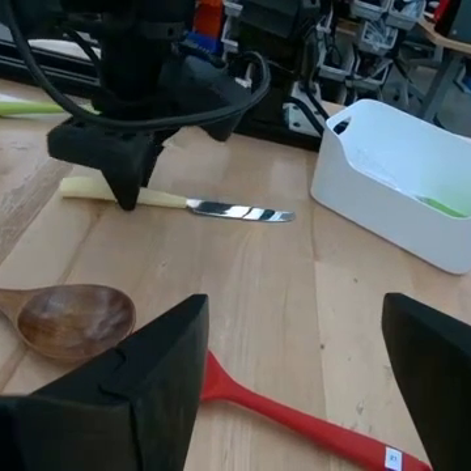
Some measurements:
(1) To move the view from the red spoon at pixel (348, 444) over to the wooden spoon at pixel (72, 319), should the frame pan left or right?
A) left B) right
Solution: A) left
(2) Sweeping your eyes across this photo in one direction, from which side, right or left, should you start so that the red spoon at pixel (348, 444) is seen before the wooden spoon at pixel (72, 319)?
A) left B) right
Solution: B) right
